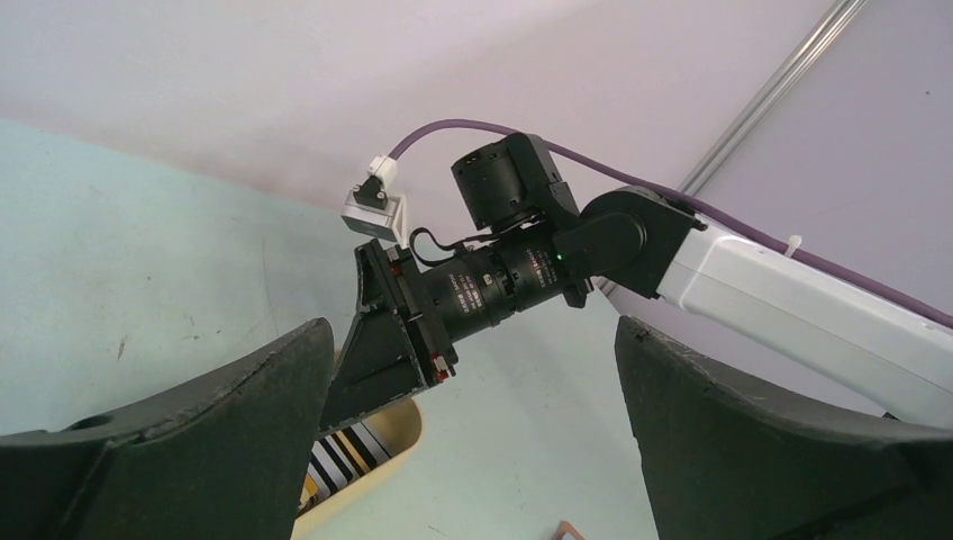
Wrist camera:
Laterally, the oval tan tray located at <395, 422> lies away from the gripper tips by 2.6in left.
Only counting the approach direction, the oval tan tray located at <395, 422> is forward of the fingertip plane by 2.9in.
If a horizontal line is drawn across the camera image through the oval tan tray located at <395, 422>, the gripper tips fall above it.
